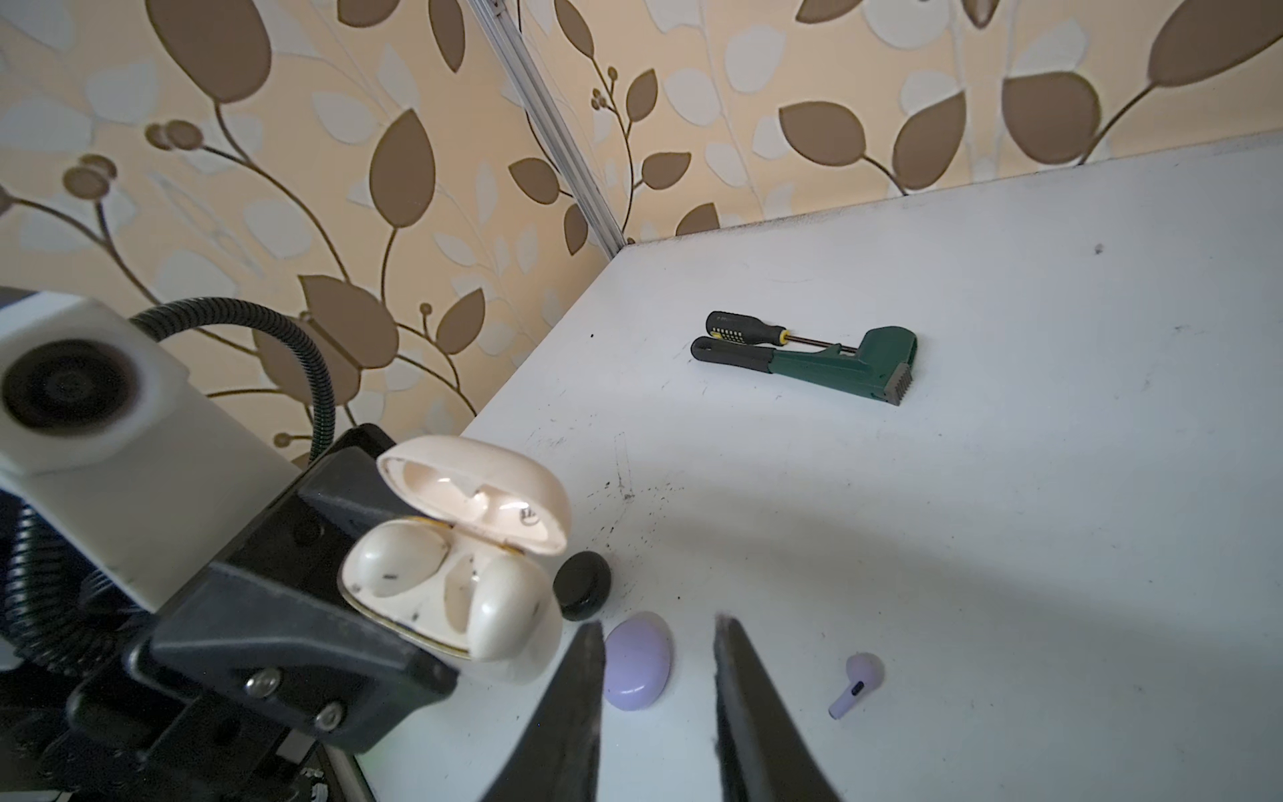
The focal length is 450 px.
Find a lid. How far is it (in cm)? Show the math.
Position in the image: (470, 482)
Endpoints: (461, 529), (493, 445)
Size in the image = sqrt((493 - 461)^2 + (529 - 445)^2) = 90 px
Actual size ≈ 2.3 cm
Depth = focal length * actual size / size in the image = 450 * 2.3 / 90 = 11.5 cm
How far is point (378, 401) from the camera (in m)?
0.623
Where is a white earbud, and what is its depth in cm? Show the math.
Position in the image: (398, 555)
Endpoints: (377, 525), (411, 586)
Size in the image = sqrt((411 - 377)^2 + (586 - 525)^2) = 70 px
Actual size ≈ 1.6 cm
Depth = focal length * actual size / size in the image = 450 * 1.6 / 70 = 10.3 cm
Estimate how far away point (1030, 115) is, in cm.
44.5
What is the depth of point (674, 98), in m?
0.628
